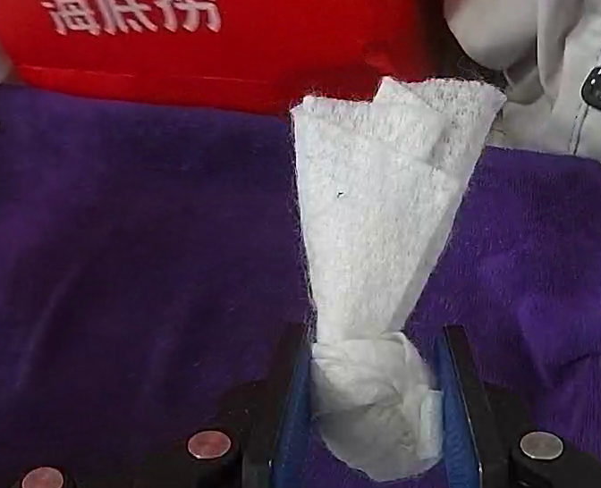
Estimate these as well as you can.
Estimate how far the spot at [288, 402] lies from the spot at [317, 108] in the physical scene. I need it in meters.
That's roughly 0.067 meters.
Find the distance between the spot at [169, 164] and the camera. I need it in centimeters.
Somewhere near 25.1 centimeters.
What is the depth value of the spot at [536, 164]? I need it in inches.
Approximately 7.6 inches.
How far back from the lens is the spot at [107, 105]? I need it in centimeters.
25.7 centimeters or so.
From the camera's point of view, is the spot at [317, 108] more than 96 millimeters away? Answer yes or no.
Yes.
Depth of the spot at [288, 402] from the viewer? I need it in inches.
Maybe 3.5 inches.
